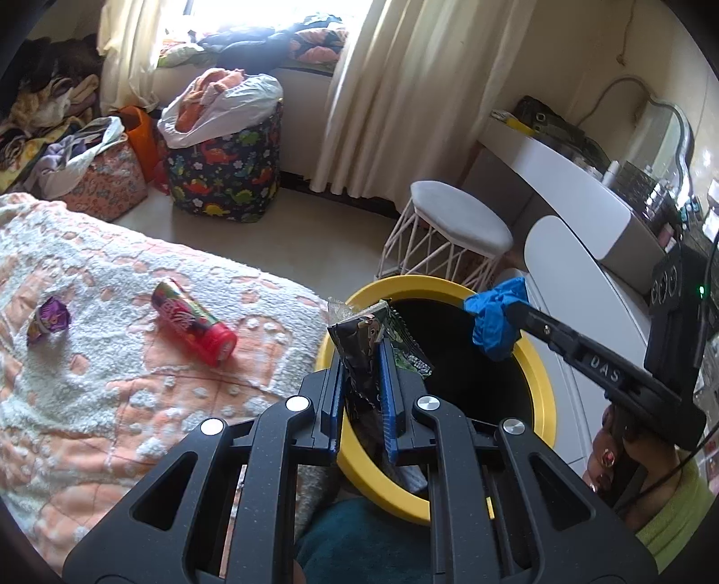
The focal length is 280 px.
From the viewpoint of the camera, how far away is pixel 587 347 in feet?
0.36

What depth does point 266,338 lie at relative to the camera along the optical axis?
23.5 cm

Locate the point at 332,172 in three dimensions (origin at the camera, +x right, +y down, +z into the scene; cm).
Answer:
(-12.0, -51.2, 116.8)

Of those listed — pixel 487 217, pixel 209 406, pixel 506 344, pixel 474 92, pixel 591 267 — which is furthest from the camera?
pixel 474 92

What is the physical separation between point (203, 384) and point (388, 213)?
132.8 centimetres

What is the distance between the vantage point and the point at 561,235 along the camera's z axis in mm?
533

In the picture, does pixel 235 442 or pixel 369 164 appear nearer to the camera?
pixel 235 442

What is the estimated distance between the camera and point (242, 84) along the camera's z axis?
73.4cm

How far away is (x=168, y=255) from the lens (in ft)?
0.84

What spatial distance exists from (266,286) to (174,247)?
0.432 feet

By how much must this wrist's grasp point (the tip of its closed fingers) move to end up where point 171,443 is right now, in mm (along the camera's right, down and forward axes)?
(-133, 76, 8)

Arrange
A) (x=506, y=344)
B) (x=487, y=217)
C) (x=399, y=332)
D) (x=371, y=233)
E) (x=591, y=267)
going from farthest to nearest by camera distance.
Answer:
(x=371, y=233)
(x=487, y=217)
(x=591, y=267)
(x=506, y=344)
(x=399, y=332)

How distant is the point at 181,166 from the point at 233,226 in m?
0.34

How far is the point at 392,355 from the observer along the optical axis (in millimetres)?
103

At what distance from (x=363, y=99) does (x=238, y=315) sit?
1027 millimetres

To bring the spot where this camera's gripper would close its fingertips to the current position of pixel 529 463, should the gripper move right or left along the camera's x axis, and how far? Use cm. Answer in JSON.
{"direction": "right", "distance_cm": 4.3}

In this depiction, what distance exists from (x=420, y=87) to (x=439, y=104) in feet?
0.36

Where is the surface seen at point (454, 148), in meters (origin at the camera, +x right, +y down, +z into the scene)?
(0.418, -0.605, 1.062)

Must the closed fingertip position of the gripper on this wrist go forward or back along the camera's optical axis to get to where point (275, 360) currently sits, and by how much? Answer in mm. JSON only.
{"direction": "forward", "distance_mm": 94}

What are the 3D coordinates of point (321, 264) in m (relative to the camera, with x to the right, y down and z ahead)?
(-0.145, -0.083, 1.063)

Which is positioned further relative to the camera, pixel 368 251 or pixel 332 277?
pixel 368 251

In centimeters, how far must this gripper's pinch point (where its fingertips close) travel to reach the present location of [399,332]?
2.4

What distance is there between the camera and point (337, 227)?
4.113 feet

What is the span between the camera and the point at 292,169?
4.119ft

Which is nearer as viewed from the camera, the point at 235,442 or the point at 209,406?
the point at 235,442

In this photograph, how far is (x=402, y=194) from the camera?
1272 mm

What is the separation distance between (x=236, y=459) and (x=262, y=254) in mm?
1017
